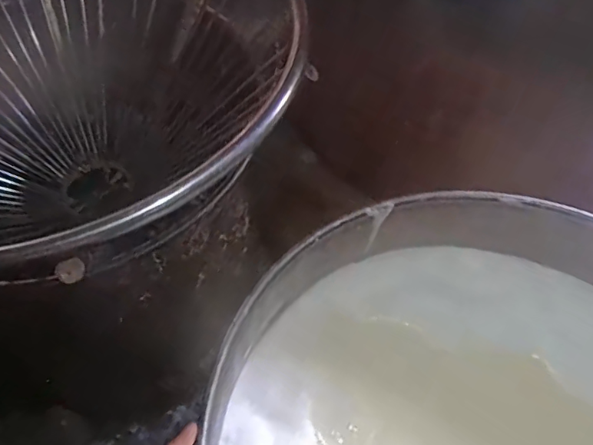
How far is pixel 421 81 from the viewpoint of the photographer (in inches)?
53.87

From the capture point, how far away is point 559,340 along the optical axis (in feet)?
2.851

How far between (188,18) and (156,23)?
8.2cm

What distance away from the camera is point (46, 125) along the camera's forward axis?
106.7 centimetres

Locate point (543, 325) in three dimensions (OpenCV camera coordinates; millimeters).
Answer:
(382, 159, 879)

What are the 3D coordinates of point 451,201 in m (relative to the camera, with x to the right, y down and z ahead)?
(0.243, -0.036, 0.866)

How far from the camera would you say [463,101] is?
4.458 feet

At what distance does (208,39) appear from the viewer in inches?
40.42

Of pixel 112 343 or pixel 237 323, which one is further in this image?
pixel 112 343

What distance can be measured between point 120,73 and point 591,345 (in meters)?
1.012

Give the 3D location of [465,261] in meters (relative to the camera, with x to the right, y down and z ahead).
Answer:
(0.279, 0.063, 0.915)

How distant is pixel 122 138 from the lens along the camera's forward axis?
1127mm

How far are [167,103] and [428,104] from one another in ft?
2.278

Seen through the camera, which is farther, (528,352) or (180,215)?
(528,352)

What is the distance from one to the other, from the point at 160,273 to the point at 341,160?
2.685 feet

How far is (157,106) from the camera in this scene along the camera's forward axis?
3.610 ft

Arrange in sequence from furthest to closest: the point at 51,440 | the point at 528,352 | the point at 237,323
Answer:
the point at 51,440 > the point at 528,352 > the point at 237,323

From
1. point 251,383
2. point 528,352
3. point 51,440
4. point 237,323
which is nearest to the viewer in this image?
point 237,323

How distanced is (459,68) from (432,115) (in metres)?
0.138

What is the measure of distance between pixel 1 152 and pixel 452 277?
0.939 meters

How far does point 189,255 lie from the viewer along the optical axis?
0.864 m

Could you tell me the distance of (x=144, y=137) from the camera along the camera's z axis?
43.78 inches
